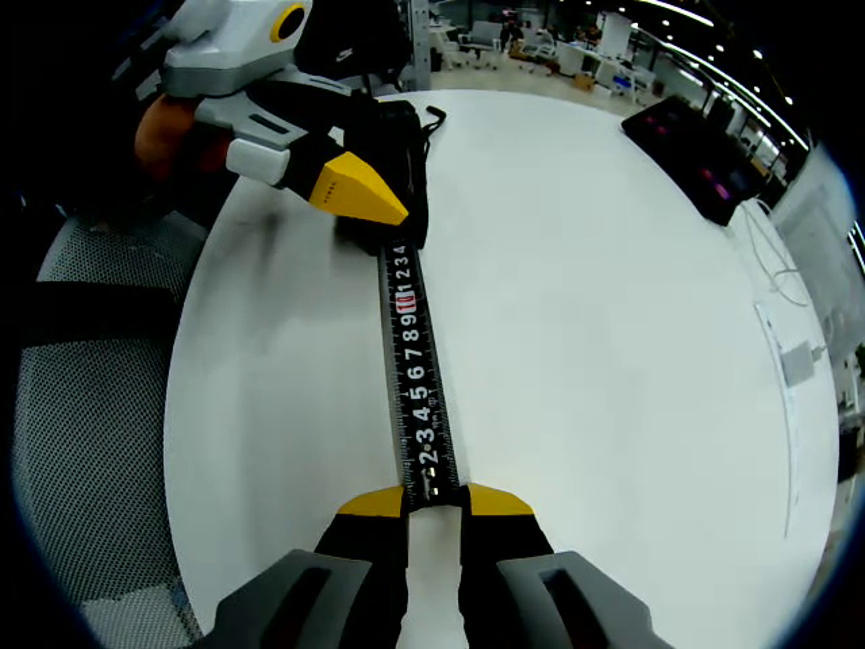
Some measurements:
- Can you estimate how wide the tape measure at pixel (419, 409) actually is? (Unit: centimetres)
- roughly 2.2 centimetres
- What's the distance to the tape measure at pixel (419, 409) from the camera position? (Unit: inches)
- roughly 4.7 inches
